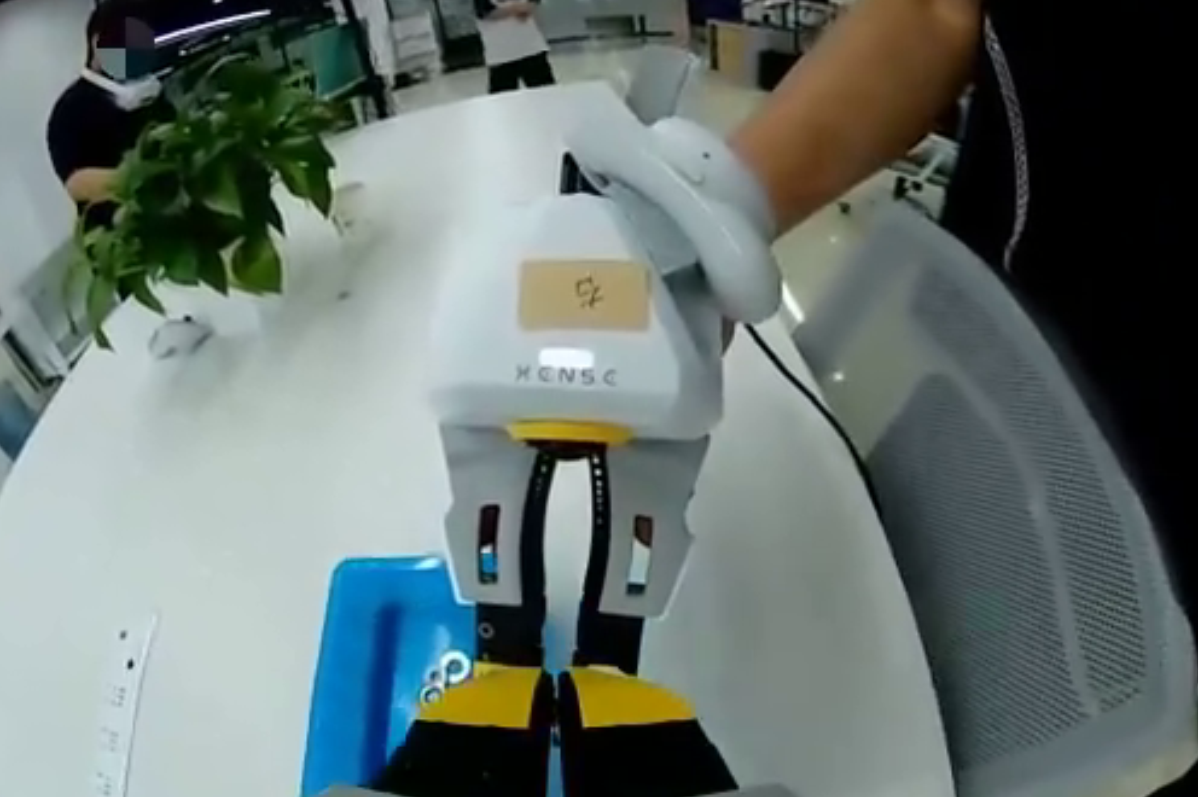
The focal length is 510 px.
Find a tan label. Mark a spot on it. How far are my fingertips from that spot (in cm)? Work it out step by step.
Where the fingertips would meet: pixel (566, 678), depth ≈ 11.6 cm
Tan label: pixel (566, 293), depth ≈ 9.6 cm
Forward = object depth − fingertip depth = 9.6 − 11.6 = -2.0 cm
Right of the fingertips ≈ -0.1 cm
Down from the fingertips ≈ -8.7 cm
Distance = √(forward² + right² + down²) = √((-2.0)² + (-0.1)² + (-8.7)²) = 8.9 cm
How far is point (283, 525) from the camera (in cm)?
36.8
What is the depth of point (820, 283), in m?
1.714
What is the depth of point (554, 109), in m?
1.094
